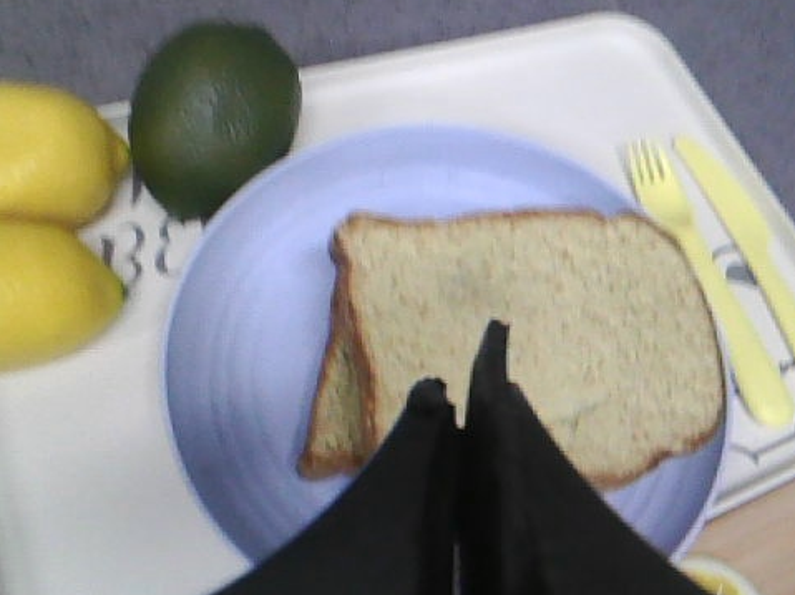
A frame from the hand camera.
[request] If air were blown at the sandwich from the photo's middle outward, which way would the sandwich be pushed, right or left?
[reply] right
[request] If this picture were rotated 180 degrees, would the green lime end up to the right or left of the sandwich?
[reply] right
